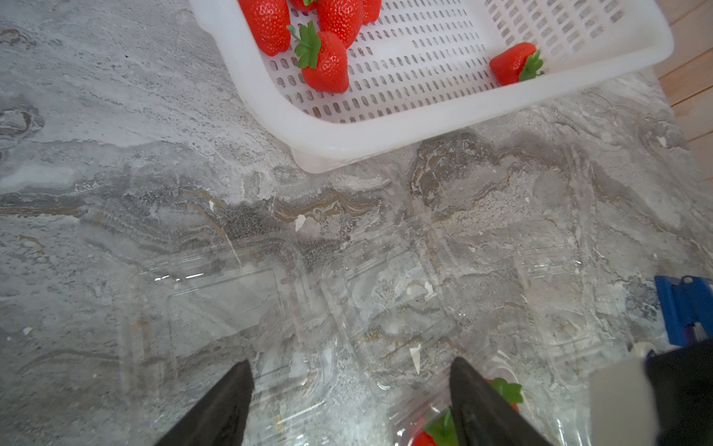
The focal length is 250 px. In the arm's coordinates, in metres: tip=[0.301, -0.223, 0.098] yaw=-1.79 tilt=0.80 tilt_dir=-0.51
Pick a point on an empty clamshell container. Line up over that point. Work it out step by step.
Empty clamshell container: pixel (223, 304)
Where the gripper would land: (316, 342)
Gap right in the picture ~ -0.061 m
Gap up in the picture ~ 0.023 m
Picture right, in the arm's axes = (cos(yaw), sin(yaw)) = (cos(-1.79), sin(-1.79)) = (-0.217, -0.976)
Picture up, in the arm's axes = (-sin(yaw), cos(yaw)) = (0.976, -0.217)
Move = gap right * picture right + gap up * picture up = -0.061 * (-0.217, -0.976) + 0.023 * (0.976, -0.217) = (0.036, 0.055) m
Target = tip + move = (0.301, -0.223) + (0.036, 0.055) = (0.337, -0.168) m
Length of the move = sqrt(0.036**2 + 0.055**2) = 0.066 m
Lined up to begin with (within 0.02 m)? 0.066 >= 0.02, so no
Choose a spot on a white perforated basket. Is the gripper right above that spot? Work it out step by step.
White perforated basket: pixel (386, 139)
Where the gripper would land: (316, 342)
Gap right in the picture ~ 0.011 m
Gap up in the picture ~ 0.087 m
Picture right, in the arm's axes = (cos(yaw), sin(yaw)) = (cos(-1.79), sin(-1.79)) = (-0.217, -0.976)
Picture up, in the arm's axes = (-sin(yaw), cos(yaw)) = (0.976, -0.217)
Move = gap right * picture right + gap up * picture up = 0.011 * (-0.217, -0.976) + 0.087 * (0.976, -0.217) = (0.083, -0.030) m
Target = tip + move = (0.301, -0.223) + (0.083, -0.030) = (0.384, -0.253) m
Length of the move = sqrt(0.083**2 + (-0.030)**2) = 0.088 m
Lined up (within 0.02 m)? 0.088 >= 0.02, so no
